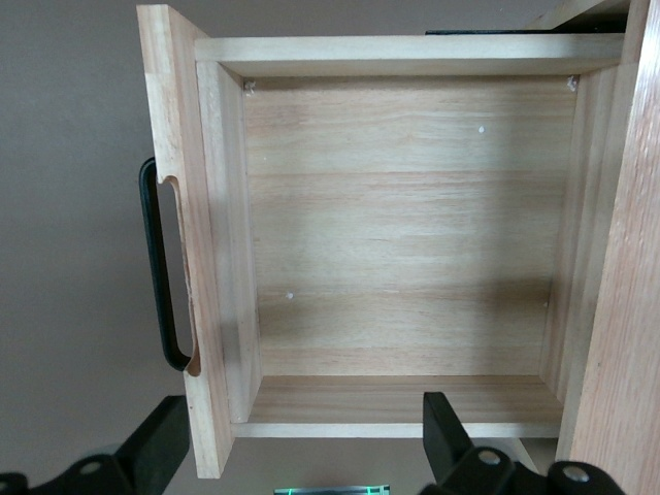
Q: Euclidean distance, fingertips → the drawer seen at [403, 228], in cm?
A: 20
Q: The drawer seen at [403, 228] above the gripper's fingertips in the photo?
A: yes
